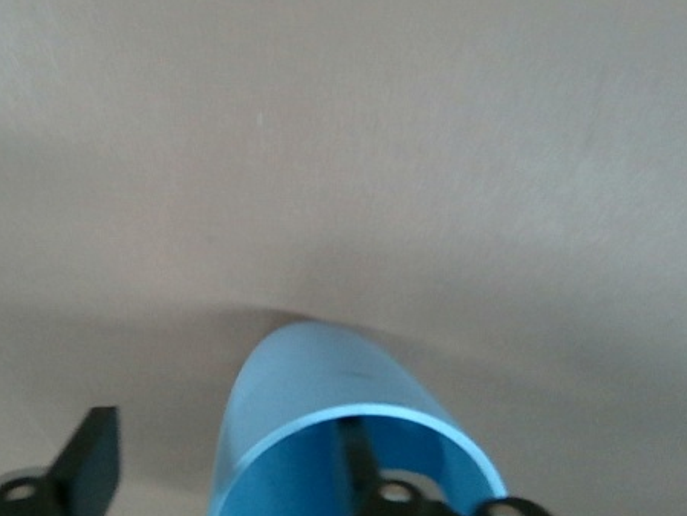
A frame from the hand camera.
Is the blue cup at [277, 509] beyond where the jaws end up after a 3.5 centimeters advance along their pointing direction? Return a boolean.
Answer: False
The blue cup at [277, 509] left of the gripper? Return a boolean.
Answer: False
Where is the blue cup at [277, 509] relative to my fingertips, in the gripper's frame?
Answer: 1.6 centimeters right; 2.6 centimeters down; 2.0 centimeters forward
